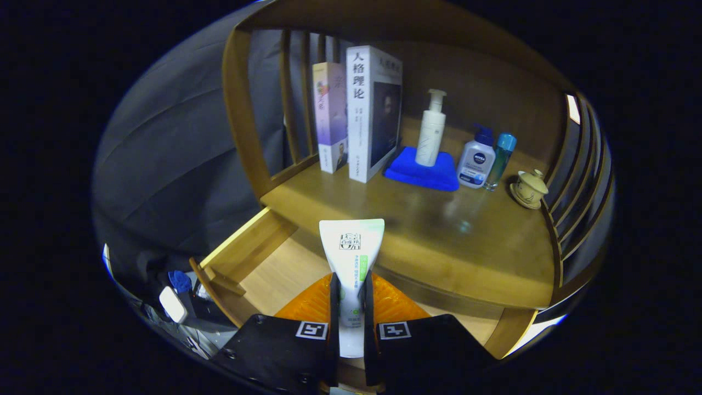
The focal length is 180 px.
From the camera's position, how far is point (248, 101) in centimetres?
18.5

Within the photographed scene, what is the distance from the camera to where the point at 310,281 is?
0.899 ft

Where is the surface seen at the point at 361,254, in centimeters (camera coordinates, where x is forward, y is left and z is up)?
(14.0, -0.5, -4.6)

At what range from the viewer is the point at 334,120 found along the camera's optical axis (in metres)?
0.274

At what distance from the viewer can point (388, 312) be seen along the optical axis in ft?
0.268

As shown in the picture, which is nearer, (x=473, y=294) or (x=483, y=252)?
(x=473, y=294)

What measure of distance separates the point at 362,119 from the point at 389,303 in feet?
0.848

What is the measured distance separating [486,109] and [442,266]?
38.6 cm

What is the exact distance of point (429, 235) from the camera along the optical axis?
0.222 m

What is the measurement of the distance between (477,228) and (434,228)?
0.076 m

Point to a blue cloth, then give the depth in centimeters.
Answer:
(422,173), 30.7 centimeters

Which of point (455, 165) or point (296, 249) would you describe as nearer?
point (296, 249)

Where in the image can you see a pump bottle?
[432, 128]

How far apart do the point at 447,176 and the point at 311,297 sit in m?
0.303

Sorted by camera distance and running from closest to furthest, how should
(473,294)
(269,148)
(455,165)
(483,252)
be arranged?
(473,294), (483,252), (455,165), (269,148)

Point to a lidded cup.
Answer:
(530,188)

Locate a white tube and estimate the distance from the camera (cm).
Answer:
[351, 258], 13.7 cm

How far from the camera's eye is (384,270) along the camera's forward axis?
0.191m

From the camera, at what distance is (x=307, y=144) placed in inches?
13.66

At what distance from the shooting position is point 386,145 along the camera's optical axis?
12.90 inches

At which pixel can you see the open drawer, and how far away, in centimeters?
[269, 269], 28.6 centimeters

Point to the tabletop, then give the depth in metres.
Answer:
[438, 230], 0.227 metres

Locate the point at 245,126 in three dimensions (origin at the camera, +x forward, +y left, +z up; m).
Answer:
(0.205, 0.163, 0.133)
